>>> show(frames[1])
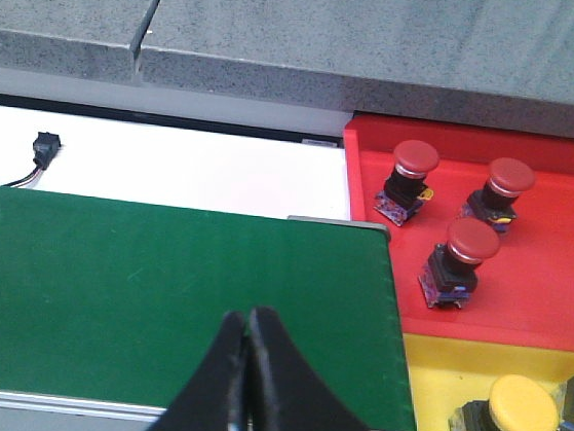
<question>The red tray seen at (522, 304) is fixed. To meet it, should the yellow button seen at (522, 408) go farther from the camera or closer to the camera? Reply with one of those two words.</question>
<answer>Farther.</answer>
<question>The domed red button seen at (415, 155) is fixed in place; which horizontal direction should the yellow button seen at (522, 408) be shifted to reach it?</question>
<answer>Left.</answer>
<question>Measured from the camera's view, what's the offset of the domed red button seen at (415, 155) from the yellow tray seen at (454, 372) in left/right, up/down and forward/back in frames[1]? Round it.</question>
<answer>Left 1 cm, up 17 cm, forward 5 cm.</answer>
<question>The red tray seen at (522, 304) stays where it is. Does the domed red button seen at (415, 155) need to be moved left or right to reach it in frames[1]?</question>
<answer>Right.</answer>
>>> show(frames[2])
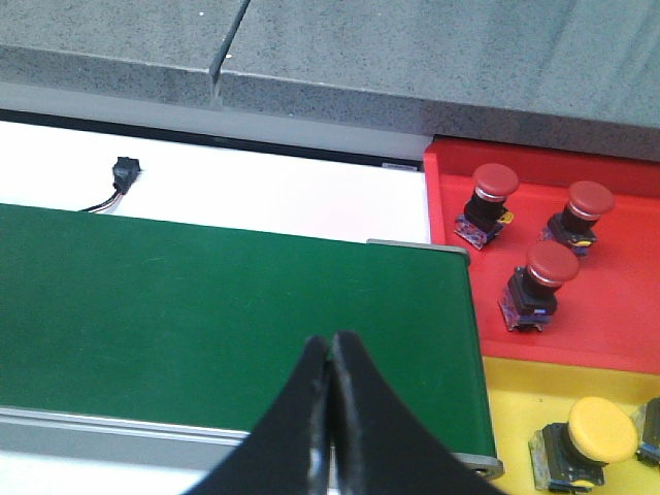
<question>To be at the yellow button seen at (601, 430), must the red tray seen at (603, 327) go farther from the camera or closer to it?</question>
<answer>Closer.</answer>
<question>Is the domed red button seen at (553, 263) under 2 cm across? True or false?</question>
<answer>False.</answer>
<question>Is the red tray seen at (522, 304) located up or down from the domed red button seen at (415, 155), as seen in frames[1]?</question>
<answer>Down.</answer>
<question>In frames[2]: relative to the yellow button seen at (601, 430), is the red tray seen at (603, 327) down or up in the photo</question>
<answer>Up.</answer>
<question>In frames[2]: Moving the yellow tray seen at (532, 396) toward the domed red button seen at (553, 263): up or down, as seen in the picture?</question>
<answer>Up.</answer>
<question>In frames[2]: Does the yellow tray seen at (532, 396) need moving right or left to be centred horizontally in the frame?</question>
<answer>Left.</answer>
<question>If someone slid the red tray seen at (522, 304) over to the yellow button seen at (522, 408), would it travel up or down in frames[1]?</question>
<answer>Down.</answer>
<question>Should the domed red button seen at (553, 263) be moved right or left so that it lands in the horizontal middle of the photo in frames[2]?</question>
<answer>Left.</answer>
